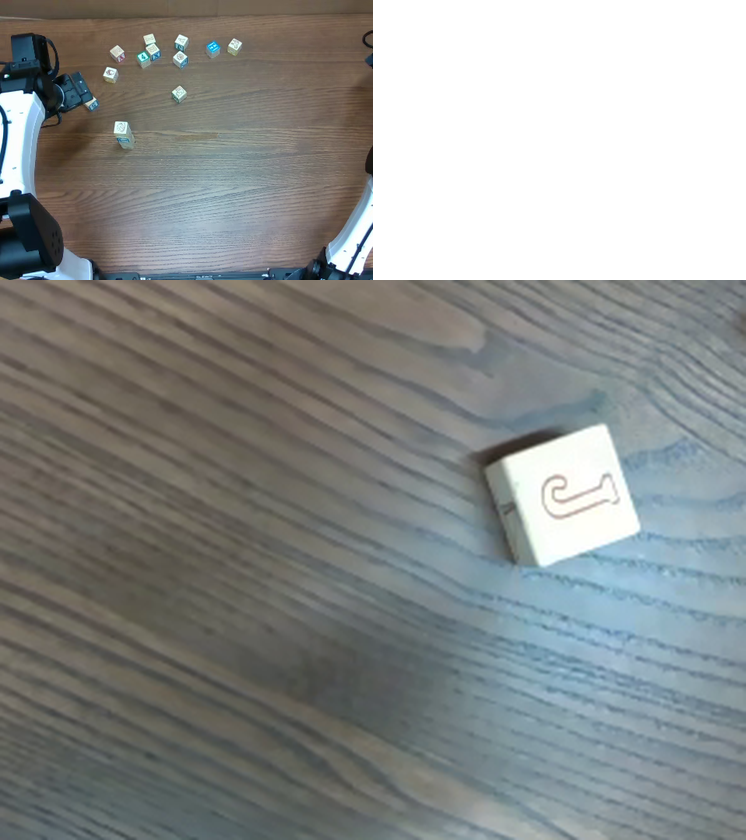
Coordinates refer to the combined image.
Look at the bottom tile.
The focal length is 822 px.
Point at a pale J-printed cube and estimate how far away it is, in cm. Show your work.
Position in the image: (560, 498)
Opposite edges: (542, 443), (582, 552)
Apparent span = √((582 − 542)² + (552 − 443)²) = 116 px
Actual span ≈ 3.0 cm
Depth = focal length × actual span / apparent span = 822 × 3.0 / 116 = 21.3 cm
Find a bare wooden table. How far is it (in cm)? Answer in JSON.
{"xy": [135, 531], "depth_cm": 23.2}
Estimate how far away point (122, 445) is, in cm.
23.0
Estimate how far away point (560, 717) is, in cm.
24.8
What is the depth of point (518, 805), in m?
0.25
